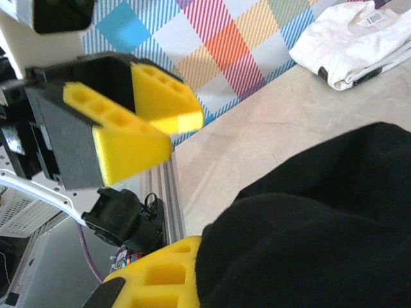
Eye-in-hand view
Point 340,92 is at a depth of 0.47 metres.
In the comparison between point 95,143 and point 175,50, the closer to the camera is point 95,143.
In terms of distance to the camera, between point 117,225 and point 25,73 the larger belongs to point 117,225.
From the lens, point 205,276 is about 0.06 metres away.
